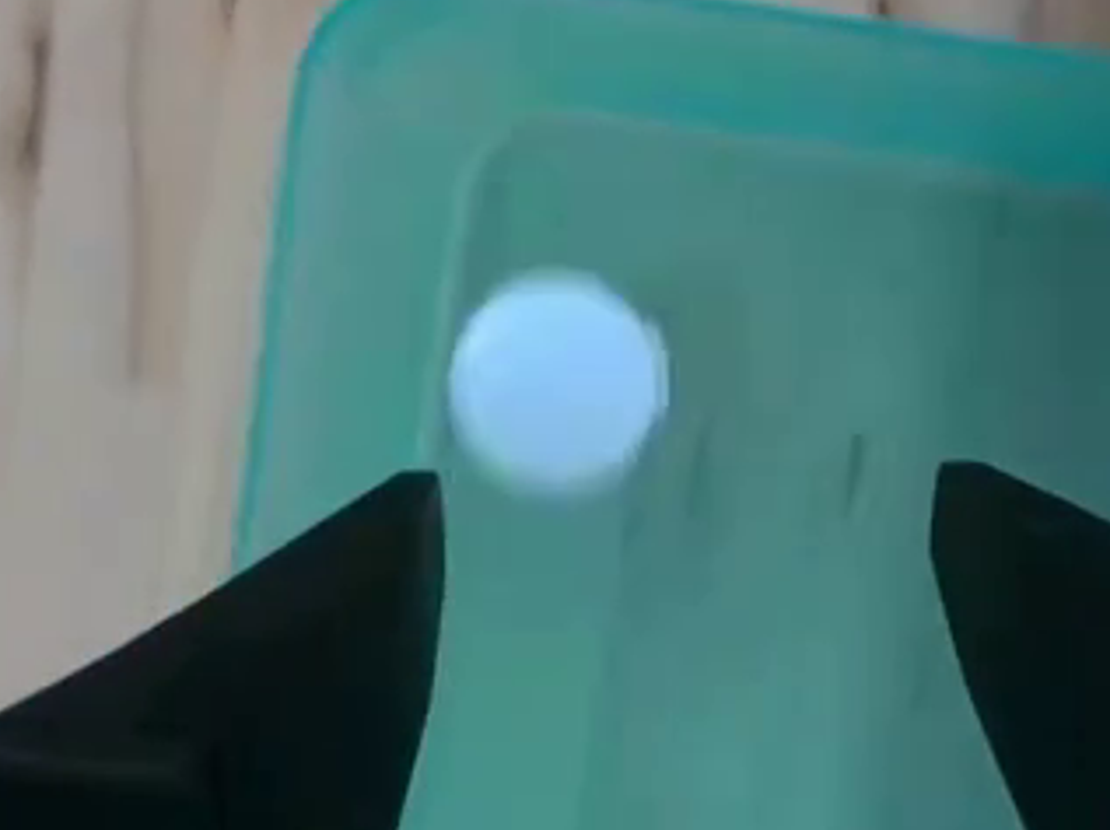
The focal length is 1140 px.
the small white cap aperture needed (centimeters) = 2.6
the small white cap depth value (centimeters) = 14.0
